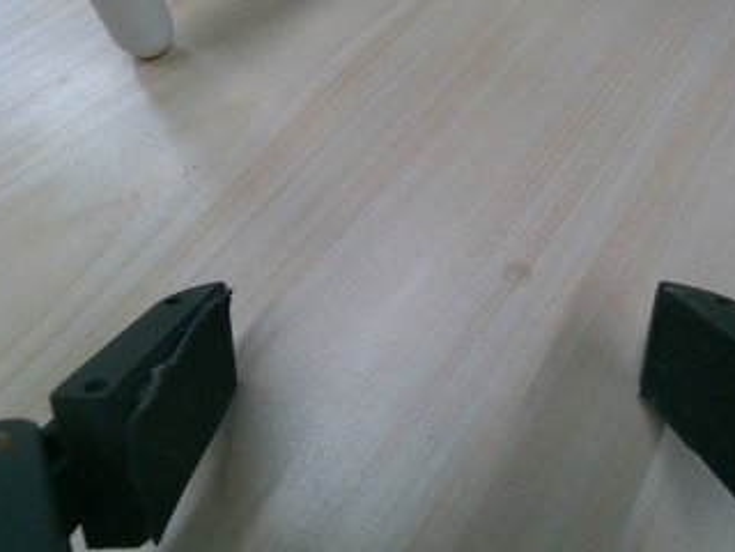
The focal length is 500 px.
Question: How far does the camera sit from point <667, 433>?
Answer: 9.6 cm

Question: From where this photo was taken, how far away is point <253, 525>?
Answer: 9.2 cm

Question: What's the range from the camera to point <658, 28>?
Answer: 15.5 cm

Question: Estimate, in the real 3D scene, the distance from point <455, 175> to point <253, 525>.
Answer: 9.2 cm

